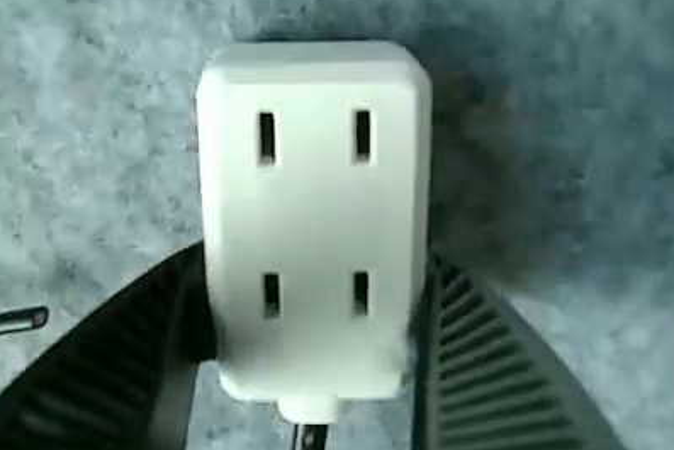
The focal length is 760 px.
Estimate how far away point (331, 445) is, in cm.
13.9
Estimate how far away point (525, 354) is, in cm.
9.6
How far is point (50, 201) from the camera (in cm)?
12.5
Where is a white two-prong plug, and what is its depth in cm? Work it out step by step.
Pixel: (311, 128)
Edge pixels: (204, 232), (425, 232)
Size in the image = 425 - 204 = 221 px
Physical size ≈ 3.0 cm
Depth = focal length * physical size / size in the image = 760 * 3.0 / 221 = 10.3 cm
